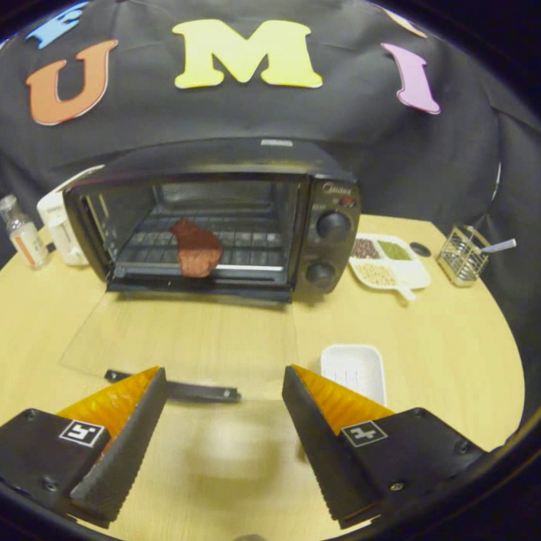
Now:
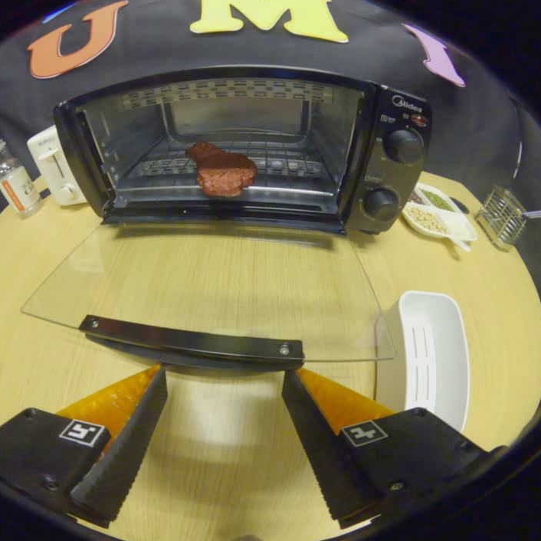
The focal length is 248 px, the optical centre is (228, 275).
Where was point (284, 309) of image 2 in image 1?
[239, 360]
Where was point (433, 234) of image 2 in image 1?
[380, 288]
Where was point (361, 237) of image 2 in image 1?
[311, 298]
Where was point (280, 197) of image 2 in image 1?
[241, 272]
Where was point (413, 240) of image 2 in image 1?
[361, 295]
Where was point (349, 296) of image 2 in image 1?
[292, 350]
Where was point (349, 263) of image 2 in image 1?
[297, 323]
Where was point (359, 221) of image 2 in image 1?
[304, 289]
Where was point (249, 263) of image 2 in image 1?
[216, 325]
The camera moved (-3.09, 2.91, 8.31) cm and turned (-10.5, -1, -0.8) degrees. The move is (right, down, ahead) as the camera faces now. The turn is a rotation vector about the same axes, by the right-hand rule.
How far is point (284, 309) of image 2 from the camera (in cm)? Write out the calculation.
In image 1: (239, 360)
Lens distortion: too large to triangulate
Depth by eye ≈ 20.3 cm
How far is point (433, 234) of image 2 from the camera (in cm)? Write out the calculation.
In image 1: (380, 288)
Lens distortion: too large to triangulate
Depth by eye ≈ 24.7 cm
